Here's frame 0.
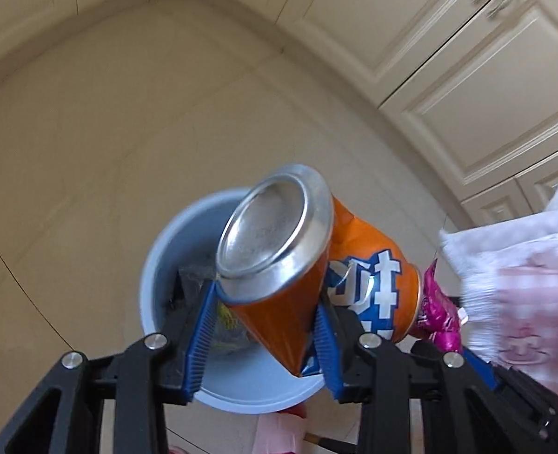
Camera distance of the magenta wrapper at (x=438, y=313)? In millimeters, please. 157 millimetres
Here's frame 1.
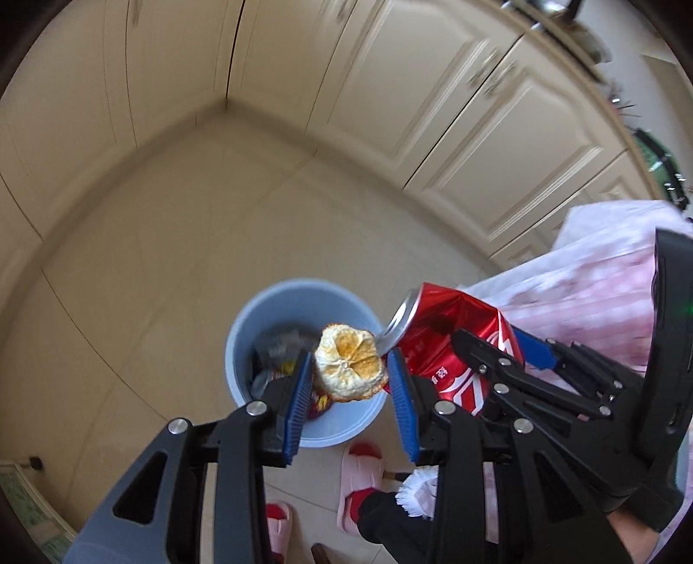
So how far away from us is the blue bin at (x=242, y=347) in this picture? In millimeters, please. 365 millimetres
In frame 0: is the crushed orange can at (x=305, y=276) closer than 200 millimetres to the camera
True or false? True
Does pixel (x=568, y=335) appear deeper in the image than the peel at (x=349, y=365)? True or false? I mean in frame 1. True
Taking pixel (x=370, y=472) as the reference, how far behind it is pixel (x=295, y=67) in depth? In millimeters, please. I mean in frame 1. 123 millimetres
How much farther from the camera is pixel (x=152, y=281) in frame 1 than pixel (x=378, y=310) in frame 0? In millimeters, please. 418 millimetres
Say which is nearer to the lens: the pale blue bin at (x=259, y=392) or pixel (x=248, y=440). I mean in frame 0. The pale blue bin at (x=259, y=392)
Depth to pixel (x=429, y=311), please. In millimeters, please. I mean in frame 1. 151 millimetres
